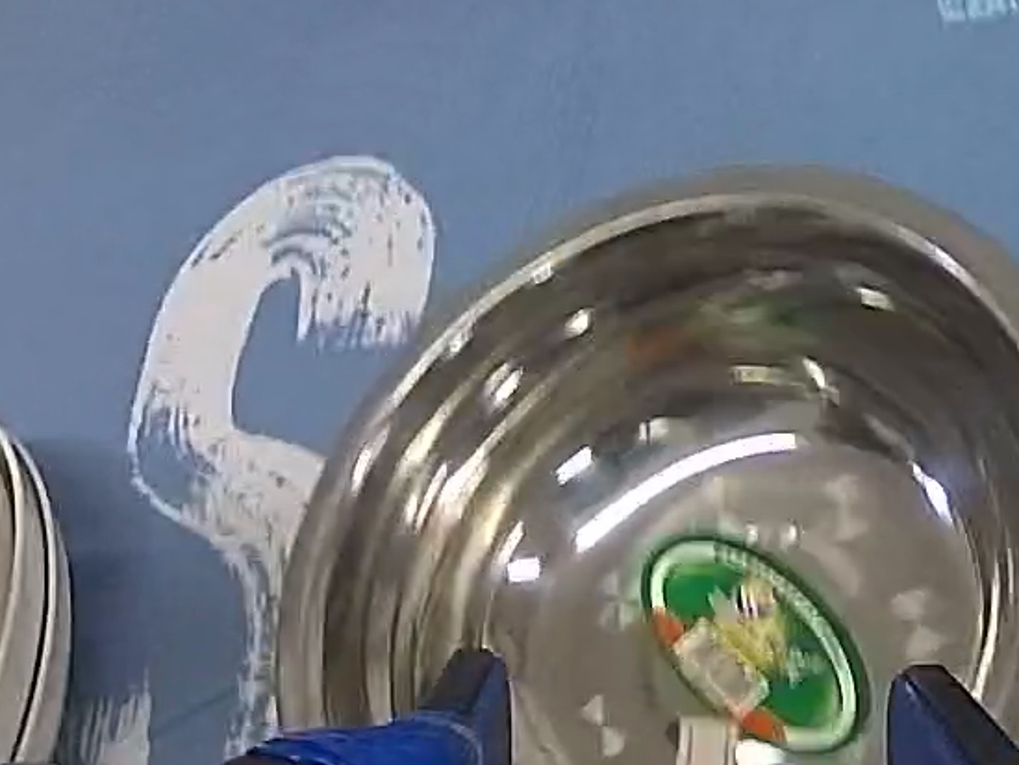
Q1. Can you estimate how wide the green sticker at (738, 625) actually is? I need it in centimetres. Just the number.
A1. 3

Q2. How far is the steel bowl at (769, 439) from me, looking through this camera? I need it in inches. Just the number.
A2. 11

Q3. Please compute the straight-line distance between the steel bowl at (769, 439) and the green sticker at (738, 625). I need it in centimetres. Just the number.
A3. 4

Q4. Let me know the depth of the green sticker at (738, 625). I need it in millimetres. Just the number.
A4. 255

